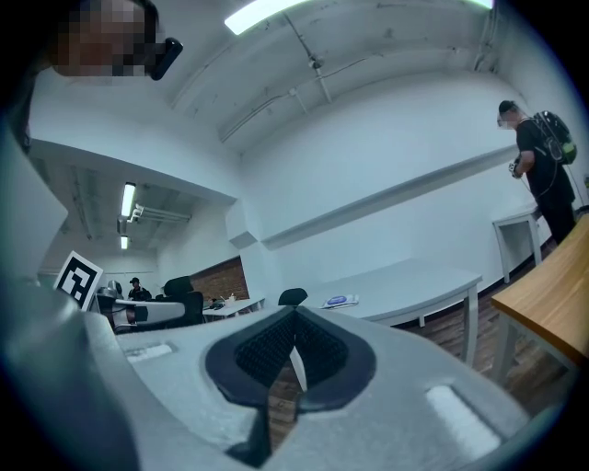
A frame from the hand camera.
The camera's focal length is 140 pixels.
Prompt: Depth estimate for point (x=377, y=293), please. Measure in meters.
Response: It's 0.65 metres away.

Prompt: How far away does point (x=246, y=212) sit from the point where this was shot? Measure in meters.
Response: I'd estimate 1.76 metres.

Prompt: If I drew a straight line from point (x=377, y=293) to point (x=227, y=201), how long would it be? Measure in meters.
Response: I'd say 2.01 metres.

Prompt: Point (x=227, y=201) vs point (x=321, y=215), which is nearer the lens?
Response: I'd say point (x=321, y=215).

